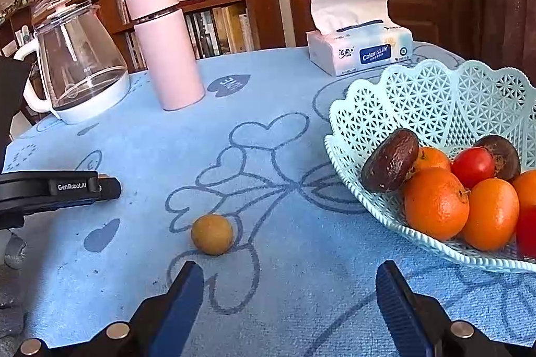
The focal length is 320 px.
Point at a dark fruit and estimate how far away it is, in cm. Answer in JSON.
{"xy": [384, 171], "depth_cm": 16.5}
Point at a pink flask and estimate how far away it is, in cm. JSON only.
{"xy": [161, 30], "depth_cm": 32.9}
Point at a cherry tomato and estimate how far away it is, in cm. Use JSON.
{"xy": [472, 165], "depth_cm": 16.9}
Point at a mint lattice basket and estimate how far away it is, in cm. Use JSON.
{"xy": [451, 108], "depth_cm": 24.9}
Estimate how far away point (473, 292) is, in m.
0.144
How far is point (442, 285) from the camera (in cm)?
15.3
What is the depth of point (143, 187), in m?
0.265
